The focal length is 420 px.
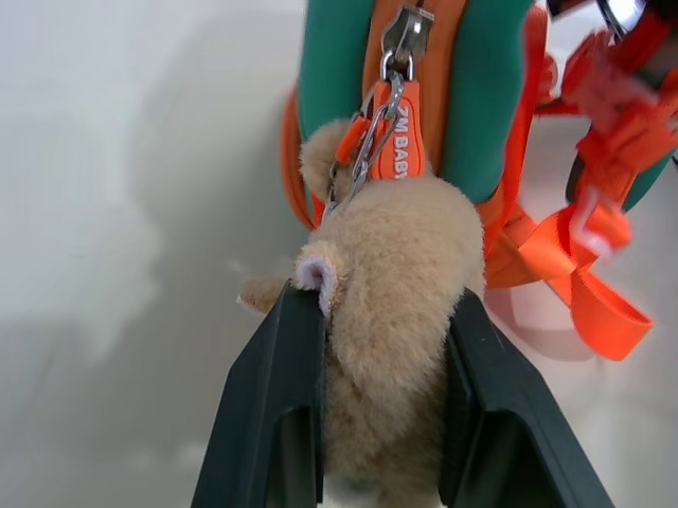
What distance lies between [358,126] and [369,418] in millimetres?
67

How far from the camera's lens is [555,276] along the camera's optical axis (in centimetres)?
18.1

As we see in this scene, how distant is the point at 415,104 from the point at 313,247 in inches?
1.98

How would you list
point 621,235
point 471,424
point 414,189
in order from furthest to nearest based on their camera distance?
point 621,235, point 414,189, point 471,424

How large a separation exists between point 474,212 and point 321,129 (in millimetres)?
50

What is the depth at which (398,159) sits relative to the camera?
96mm

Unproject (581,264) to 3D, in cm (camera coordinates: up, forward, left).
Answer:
(-0.4, 18.3, -10.7)

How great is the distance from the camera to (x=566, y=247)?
7.07 inches

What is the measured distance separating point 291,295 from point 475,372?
32 mm

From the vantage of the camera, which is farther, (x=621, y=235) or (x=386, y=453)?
(x=621, y=235)

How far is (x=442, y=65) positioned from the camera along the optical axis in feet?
0.371

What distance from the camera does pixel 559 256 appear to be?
179 millimetres

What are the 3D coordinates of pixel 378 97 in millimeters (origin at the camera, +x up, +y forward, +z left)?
(39, 103, -10)

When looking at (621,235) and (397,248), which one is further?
(621,235)

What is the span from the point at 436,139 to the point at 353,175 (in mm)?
39

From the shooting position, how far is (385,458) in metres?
0.067

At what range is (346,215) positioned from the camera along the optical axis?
0.262 feet

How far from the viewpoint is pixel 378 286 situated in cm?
6.7

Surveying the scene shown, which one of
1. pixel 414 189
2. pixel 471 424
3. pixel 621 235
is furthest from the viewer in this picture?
pixel 621 235

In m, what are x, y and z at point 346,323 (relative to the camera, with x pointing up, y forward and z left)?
(-0.011, 0.066, -0.001)

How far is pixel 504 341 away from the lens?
0.222 feet

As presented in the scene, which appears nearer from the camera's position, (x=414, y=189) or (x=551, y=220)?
(x=414, y=189)
